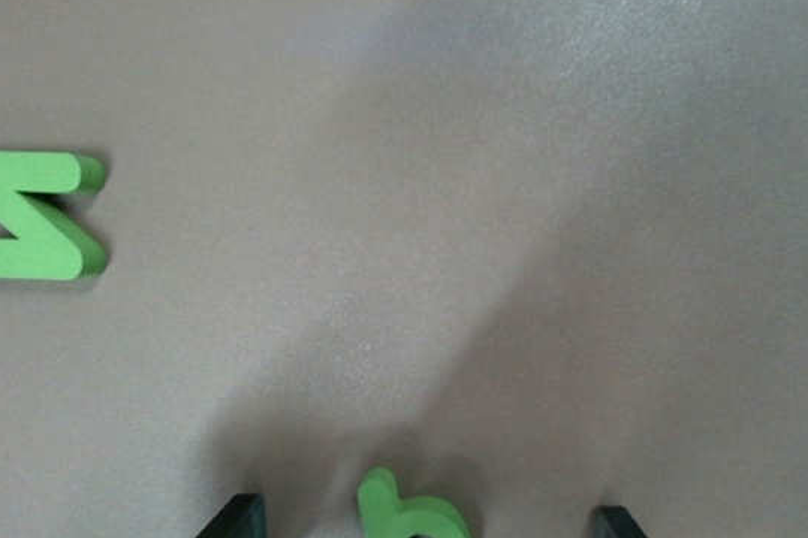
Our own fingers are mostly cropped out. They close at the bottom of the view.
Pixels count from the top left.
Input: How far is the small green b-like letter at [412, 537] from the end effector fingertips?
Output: 2.1 cm
